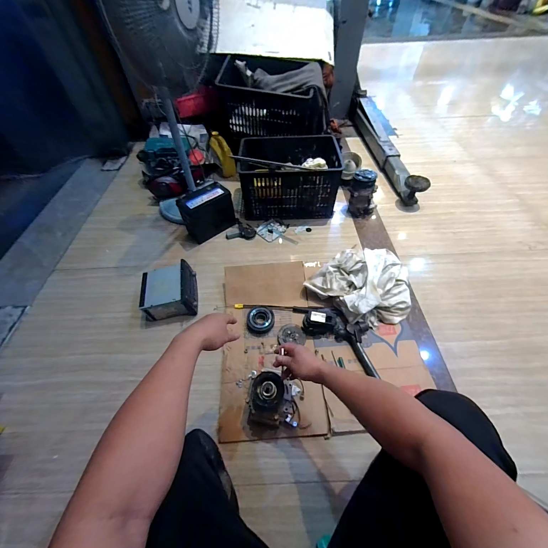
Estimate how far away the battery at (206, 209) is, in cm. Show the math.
Endpoints: (183, 223), (232, 200)
Actual span ≈ 26.8 cm
Span in the image = sqrt((232 - 183)^2 + (223 - 200)^2) = 54 px
Focal length ≈ 250 px
Distance from the camera = focal length * actual span / span in the image = 250 * 26.8 / 54 = 124.1 cm
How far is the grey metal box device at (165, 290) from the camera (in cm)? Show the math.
Endpoints: (181, 259), (181, 316)
Actual span ≈ 22.5 cm
Span in the image = 316 - 259 = 57 px
Distance from the camera = focal length * actual span / span in the image = 250 * 22.5 / 57 = 98.7 cm
